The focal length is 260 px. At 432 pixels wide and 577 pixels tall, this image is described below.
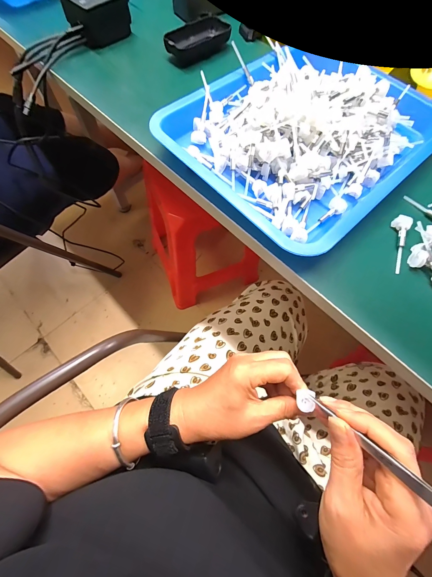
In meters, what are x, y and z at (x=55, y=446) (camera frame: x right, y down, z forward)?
(-0.151, 0.148, 0.242)

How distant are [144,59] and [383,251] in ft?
1.518

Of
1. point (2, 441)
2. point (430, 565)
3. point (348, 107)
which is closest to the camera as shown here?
point (2, 441)

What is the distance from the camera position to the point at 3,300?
100.3 cm

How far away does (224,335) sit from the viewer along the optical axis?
462mm

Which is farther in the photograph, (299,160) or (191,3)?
(191,3)

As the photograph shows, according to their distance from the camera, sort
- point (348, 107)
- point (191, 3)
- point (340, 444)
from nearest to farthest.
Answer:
1. point (340, 444)
2. point (348, 107)
3. point (191, 3)

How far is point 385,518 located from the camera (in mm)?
164

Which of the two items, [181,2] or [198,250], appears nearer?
[181,2]

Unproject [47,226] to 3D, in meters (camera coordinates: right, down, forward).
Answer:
(-0.458, -0.169, 0.700)

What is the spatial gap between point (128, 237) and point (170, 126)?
1052mm

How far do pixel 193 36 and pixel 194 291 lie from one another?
0.658 meters

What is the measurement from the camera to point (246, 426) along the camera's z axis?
232 millimetres

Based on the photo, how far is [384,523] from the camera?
0.163 metres

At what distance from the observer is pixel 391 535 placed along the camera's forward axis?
0.159m

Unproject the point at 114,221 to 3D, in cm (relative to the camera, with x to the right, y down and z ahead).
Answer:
(-47.1, -31.0, 120.0)

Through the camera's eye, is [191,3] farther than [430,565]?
No

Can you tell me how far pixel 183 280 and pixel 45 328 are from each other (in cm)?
60.3

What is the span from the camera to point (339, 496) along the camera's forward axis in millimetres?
180

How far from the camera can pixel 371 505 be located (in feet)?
0.571

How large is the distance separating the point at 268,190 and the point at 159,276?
82.6 cm

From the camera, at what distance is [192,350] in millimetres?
457

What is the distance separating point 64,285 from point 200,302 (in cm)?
56.1
